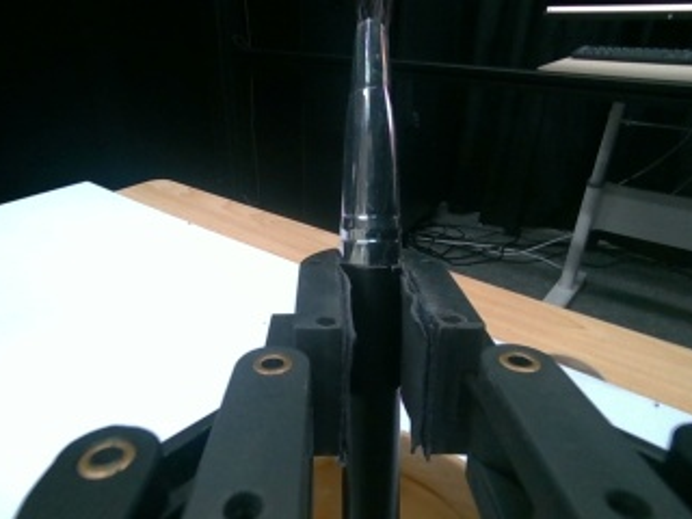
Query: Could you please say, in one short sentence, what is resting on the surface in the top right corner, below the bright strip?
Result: It is a computer keyboard.
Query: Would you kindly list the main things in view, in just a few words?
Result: Gripper, brush, table, white sheet, keyboard, desk, cables
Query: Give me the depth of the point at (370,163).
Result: Close to 10 cm.
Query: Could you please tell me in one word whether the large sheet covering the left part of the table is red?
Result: White
